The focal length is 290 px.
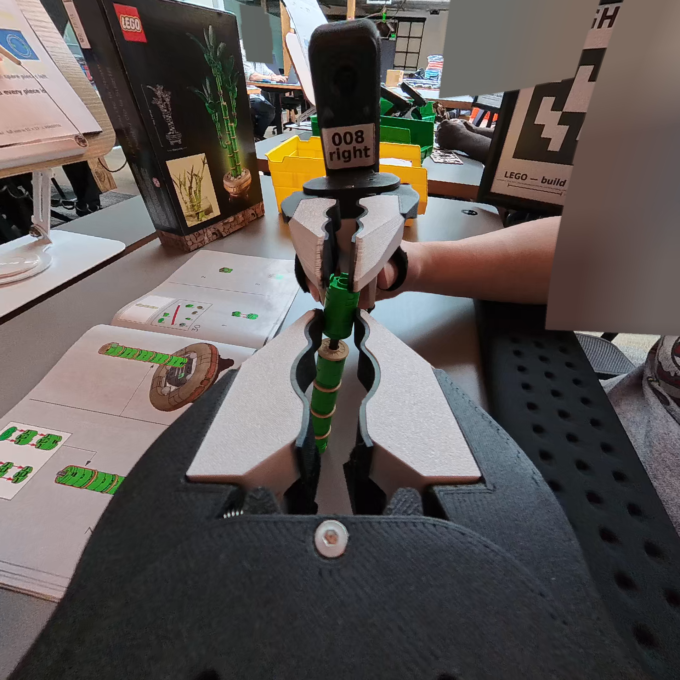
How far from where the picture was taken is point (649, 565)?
159mm

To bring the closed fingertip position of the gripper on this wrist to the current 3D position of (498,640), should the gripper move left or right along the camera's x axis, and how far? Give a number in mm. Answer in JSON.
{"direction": "right", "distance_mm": 23}

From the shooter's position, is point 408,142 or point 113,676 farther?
point 408,142

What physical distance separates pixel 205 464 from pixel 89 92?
52.5 centimetres

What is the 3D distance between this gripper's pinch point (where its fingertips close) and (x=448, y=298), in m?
0.274

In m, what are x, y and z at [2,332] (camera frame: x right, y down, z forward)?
(-0.349, -0.008, 0.295)

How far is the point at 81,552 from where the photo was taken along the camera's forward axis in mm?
167

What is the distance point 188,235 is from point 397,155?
1.585 feet

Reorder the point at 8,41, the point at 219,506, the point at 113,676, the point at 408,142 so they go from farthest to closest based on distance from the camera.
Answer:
the point at 408,142
the point at 8,41
the point at 219,506
the point at 113,676

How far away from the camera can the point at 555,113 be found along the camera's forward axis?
497 mm

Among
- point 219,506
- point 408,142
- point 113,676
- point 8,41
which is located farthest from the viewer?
point 408,142

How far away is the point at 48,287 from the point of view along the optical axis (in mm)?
349

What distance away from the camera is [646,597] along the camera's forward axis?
0.489ft

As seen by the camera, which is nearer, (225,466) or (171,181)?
(225,466)

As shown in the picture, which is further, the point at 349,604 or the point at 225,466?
the point at 225,466

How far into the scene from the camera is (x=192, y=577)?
4.6 centimetres

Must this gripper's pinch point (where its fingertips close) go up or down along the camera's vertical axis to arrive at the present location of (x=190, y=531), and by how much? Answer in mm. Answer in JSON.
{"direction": "down", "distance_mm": 51}

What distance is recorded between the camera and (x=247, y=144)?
47.1cm

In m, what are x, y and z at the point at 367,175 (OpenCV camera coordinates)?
(0.021, -0.128, 0.222)

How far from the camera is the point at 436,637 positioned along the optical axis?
0.131 ft

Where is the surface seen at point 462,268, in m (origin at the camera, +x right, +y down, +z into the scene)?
(0.129, -0.075, 0.300)

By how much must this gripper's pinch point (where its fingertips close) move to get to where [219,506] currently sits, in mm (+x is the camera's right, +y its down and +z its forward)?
(-24, 49, -94)

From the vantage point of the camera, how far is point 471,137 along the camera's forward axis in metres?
0.932

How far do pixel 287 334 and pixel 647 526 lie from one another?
246mm

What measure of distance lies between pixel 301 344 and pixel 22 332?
1.204 feet

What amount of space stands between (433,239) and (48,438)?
1.825ft

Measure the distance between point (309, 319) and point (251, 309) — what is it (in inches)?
9.40
